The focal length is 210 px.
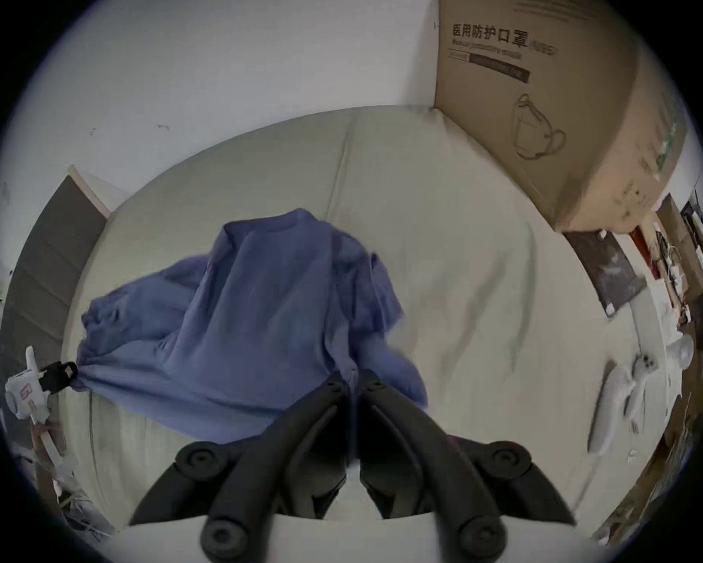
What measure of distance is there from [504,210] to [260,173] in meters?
0.432

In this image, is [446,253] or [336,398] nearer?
[336,398]

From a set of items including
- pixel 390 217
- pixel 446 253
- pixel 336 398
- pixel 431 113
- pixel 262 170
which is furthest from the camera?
pixel 431 113

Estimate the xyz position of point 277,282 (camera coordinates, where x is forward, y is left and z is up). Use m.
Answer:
(0.213, 0.076, -0.001)

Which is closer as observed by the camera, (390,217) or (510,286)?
(510,286)

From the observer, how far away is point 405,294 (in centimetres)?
20.9

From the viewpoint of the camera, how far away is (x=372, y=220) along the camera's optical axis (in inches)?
10.30

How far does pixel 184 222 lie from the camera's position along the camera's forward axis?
32.2cm

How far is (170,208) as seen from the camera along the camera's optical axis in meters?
0.363

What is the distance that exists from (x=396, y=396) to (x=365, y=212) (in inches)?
9.27

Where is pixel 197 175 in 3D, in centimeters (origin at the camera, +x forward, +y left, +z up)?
(41.8, 40.1, 27.7)

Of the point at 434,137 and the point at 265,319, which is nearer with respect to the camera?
the point at 265,319

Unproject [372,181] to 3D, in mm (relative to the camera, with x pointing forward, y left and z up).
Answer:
(303, -33, 152)

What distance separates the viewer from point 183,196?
376 millimetres

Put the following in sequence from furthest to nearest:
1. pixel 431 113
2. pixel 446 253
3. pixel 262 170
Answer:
pixel 431 113
pixel 262 170
pixel 446 253

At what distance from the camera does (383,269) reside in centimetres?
21.9

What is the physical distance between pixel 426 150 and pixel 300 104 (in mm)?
448

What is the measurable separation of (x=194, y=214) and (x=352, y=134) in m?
0.371

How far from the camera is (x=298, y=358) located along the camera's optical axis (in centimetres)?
17.9

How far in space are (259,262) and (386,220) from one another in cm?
16.1

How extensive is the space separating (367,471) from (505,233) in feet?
1.000

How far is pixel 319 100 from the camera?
501 millimetres

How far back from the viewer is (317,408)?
2.91 inches
